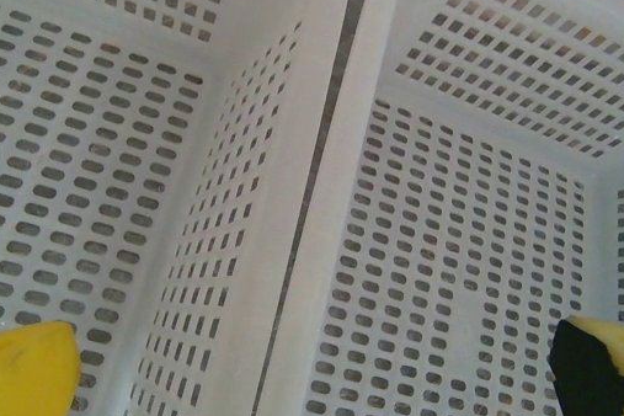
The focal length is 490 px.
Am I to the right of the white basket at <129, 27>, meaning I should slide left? yes
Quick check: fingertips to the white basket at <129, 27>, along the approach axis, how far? 201 mm
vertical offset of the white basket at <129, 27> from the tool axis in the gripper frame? up by 24 mm
